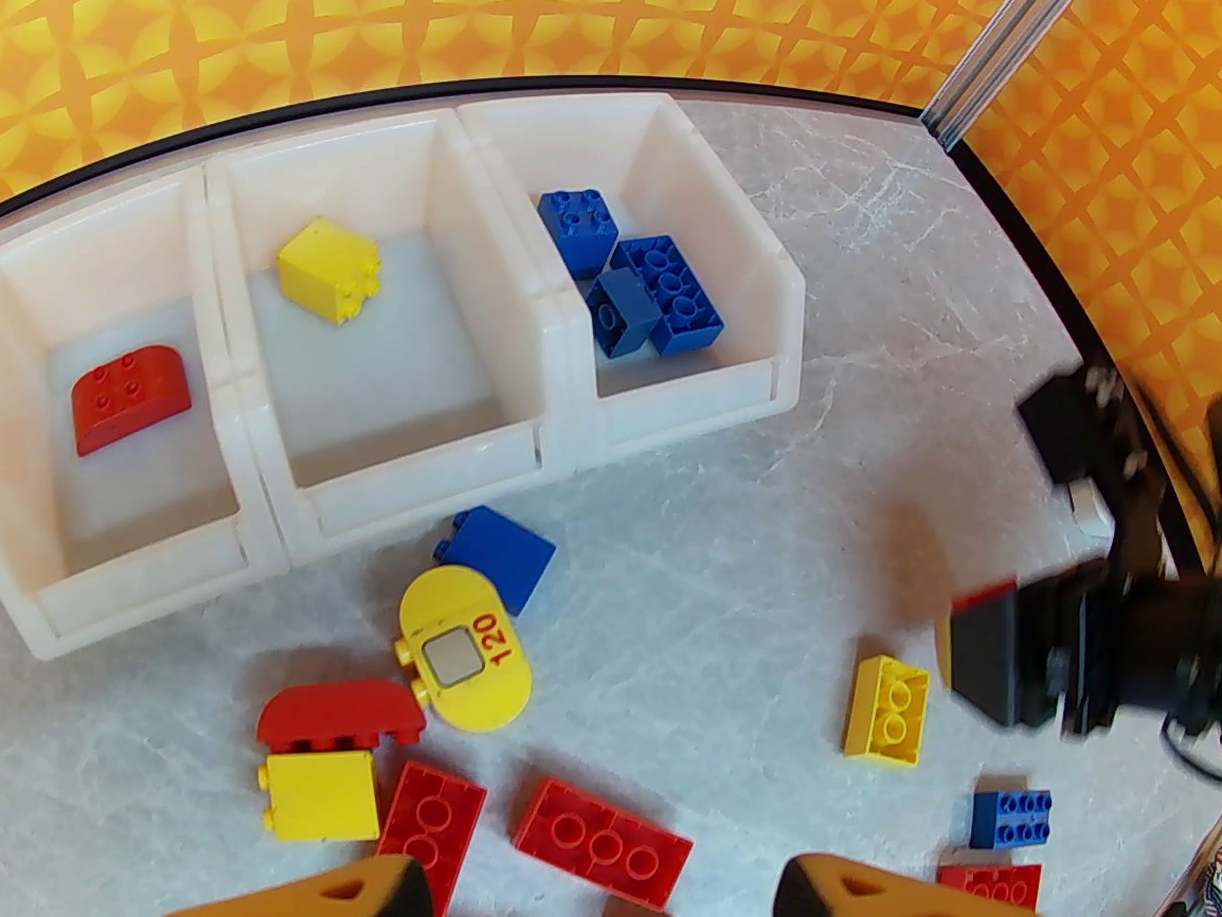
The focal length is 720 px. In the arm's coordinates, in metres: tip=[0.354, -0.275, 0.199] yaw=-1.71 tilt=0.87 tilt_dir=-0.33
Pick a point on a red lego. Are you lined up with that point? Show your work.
Red lego: pixel (576, 832)
Spot straight below the gripper: (451, 816)
Gap right in the picture ≈ 0.046 m
Gap up in the picture ≈ -0.007 m
Picture right, in the arm's axes = (cos(yaw), sin(yaw)) = (cos(-1.71), sin(-1.71)) = (-0.139, -0.990)
Picture up, in the arm's axes = (-sin(yaw), cos(yaw)) = (0.990, -0.139)
Move = gap right * picture right + gap up * picture up = 0.046 * (-0.139, -0.990) + (-0.007) * (0.990, -0.139) = (-0.013, -0.045) m
Target = tip + move = (0.354, -0.275) + (-0.013, -0.045) = (0.341, -0.320) m
Length of the move = sqrt((-0.013)^2 + (-0.045)^2) = 0.047 m
Lined up (within 0.02 m)? 0.047 >= 0.02, so no
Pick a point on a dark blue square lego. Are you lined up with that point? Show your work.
Dark blue square lego: pixel (487, 542)
Spot straight below the gripper: (451, 816)
Gap right in the picture ≈ 0.012 m
Gap up in the picture ≈ 0.109 m
Picture right, in the arm's axes = (cos(yaw), sin(yaw)) = (cos(-1.71), sin(-1.71)) = (-0.139, -0.990)
Picture up, in the arm's axes = (-sin(yaw), cos(yaw)) = (0.990, -0.139)
Move = gap right * picture right + gap up * picture up = 0.012 * (-0.139, -0.990) + 0.109 * (0.990, -0.139) = (0.106, -0.027) m
Target = tip + move = (0.354, -0.275) + (0.106, -0.027) = (0.460, -0.302) m
Length of the move = sqrt(0.106^2 + (-0.027)^2) = 0.109 m
Lined up (within 0.02 m)? 0.109 >= 0.02, so no
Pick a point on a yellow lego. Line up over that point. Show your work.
Yellow lego: pixel (327, 264)
Spot straight below the gripper: (451, 816)
Gap right in the picture ≈ -0.073 m
Gap up in the picture ≈ 0.230 m
Picture right, in the arm's axes = (cos(yaw), sin(yaw)) = (cos(-1.71), sin(-1.71)) = (-0.139, -0.990)
Picture up, in the arm's axes = (-sin(yaw), cos(yaw)) = (0.990, -0.139)
Move = gap right * picture right + gap up * picture up = -0.073 * (-0.139, -0.990) + 0.230 * (0.990, -0.139) = (0.238, 0.040) m
Target = tip + move = (0.354, -0.275) + (0.238, 0.040) = (0.592, -0.235) m
Length of the move = sqrt(0.238^2 + 0.040^2) = 0.241 m
Lined up to begin with (within 0.02 m)? 0.241 >= 0.02, so no
